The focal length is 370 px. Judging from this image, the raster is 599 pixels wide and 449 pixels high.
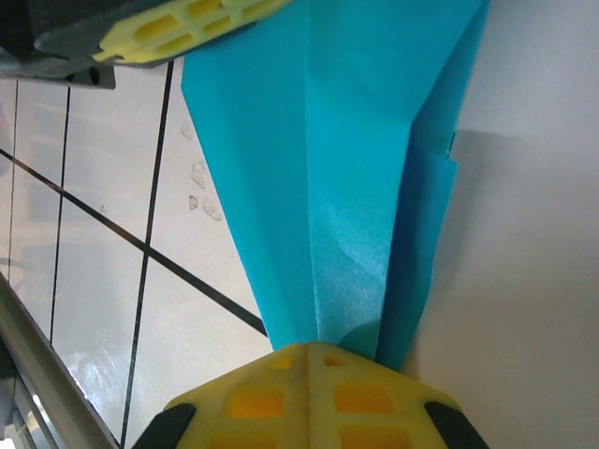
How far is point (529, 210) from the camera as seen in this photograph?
0.07m

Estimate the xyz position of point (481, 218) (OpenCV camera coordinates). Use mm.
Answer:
(35, -2, 70)

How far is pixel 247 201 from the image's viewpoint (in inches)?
4.15

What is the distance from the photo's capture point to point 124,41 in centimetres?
7.4

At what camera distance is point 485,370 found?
0.232 ft

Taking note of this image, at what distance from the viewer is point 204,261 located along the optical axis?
0.13 meters

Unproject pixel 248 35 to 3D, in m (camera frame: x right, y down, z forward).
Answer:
(-0.014, -0.053, 0.100)

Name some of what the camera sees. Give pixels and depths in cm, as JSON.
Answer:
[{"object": "paper", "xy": [318, 178], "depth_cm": 8.4}]

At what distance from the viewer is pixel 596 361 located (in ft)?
0.20

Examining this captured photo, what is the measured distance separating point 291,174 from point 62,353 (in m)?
0.21

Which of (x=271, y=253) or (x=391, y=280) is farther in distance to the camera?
(x=271, y=253)

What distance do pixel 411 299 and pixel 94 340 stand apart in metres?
0.18

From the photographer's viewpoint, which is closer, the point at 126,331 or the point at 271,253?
the point at 271,253

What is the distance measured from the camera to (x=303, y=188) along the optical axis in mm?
92

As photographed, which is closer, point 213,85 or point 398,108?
point 398,108

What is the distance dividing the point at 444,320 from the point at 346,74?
55 millimetres

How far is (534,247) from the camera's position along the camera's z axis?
2.55 inches

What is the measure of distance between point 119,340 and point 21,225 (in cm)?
15.9
